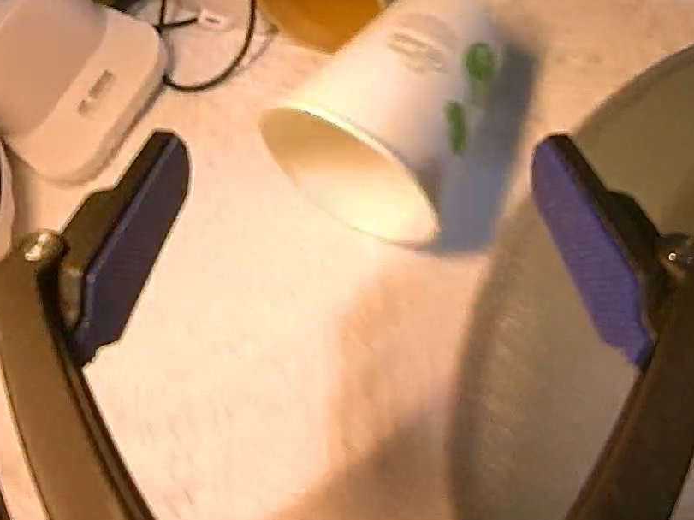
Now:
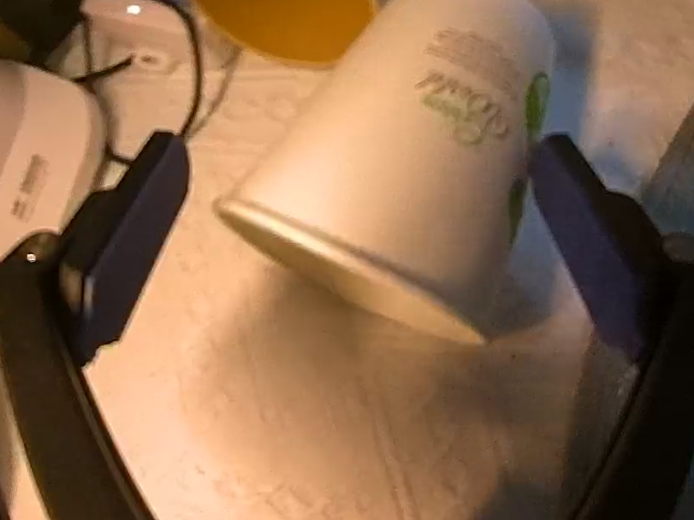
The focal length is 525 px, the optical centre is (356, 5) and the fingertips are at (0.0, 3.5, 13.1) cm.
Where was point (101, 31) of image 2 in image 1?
out of view
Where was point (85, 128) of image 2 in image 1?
[150, 59]
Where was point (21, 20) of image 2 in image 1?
out of view
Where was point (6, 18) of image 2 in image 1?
out of view
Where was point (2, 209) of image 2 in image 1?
[69, 105]
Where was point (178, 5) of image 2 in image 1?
out of view
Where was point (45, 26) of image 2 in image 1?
out of view
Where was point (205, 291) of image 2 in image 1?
[222, 181]
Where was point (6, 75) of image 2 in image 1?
[93, 10]
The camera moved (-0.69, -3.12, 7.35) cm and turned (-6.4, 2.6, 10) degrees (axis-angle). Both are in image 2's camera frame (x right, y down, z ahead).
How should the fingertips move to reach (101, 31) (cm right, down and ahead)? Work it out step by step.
Match in image 1: out of view, so can't triangulate
Depth ≈ 21.6 cm
Right of the camera ≈ -11.5 cm
Down from the camera ≈ 1.1 cm
Offset = (right, down, depth) - fingertips = (-11.5, 1.1, 21.6) - (0.0, 3.5, 13.1) = (-11.5, -2.4, 8.5) cm
Between the fingers? no
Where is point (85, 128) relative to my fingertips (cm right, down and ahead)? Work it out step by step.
Match in image 1: (150, 59)
Lens distortion: too large to triangulate
Depth ≈ 18.4 cm
Right of the camera ≈ -10.8 cm
Down from the camera ≈ 4.9 cm
Offset = (right, down, depth) - fingertips = (-10.8, 4.9, 18.4) - (0.0, 3.5, 13.1) = (-10.8, 1.4, 5.3) cm
Between the fingers? no
